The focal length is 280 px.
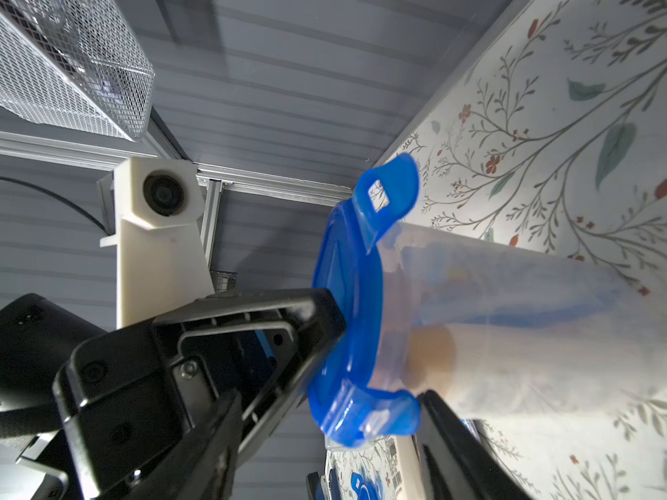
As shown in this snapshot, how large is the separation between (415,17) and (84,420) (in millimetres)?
380

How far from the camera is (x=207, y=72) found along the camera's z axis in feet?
1.32

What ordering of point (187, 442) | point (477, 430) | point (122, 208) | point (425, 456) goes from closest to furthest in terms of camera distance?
point (187, 442) < point (425, 456) < point (122, 208) < point (477, 430)

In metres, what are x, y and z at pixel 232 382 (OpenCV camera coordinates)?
(-0.041, 0.050, 0.114)

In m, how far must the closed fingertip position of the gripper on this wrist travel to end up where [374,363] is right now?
0.03

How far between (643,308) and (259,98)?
48.3 centimetres

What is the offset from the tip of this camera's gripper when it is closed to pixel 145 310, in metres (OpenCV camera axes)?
(-0.090, -0.022, 0.038)

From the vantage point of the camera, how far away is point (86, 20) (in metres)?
0.24

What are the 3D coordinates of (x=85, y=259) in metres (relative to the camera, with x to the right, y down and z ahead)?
(-0.630, 0.023, 0.707)

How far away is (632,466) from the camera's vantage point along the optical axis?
0.429 ft

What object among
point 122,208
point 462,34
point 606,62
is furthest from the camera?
point 462,34

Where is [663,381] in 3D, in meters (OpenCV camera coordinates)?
(0.142, 0.053, 0.123)

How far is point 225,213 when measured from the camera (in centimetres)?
77.8

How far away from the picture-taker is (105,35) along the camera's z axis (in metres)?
0.26

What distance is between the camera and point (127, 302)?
13.0cm

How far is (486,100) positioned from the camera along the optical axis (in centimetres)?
25.2

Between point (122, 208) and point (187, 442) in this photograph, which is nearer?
point (187, 442)

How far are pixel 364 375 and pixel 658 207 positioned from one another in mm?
157

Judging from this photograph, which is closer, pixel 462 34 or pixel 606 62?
pixel 606 62

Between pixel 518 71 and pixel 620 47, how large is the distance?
0.246ft

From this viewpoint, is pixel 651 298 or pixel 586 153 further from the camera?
pixel 586 153

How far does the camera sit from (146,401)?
10.5 centimetres

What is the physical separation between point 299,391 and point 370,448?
0.42 meters

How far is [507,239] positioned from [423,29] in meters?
0.23

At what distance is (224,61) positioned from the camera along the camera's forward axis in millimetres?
376

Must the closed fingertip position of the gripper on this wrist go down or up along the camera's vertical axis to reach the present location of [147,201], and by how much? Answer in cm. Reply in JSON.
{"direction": "up", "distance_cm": 7.0}

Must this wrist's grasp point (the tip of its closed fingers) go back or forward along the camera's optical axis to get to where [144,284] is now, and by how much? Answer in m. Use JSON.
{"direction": "forward", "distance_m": 0.038}
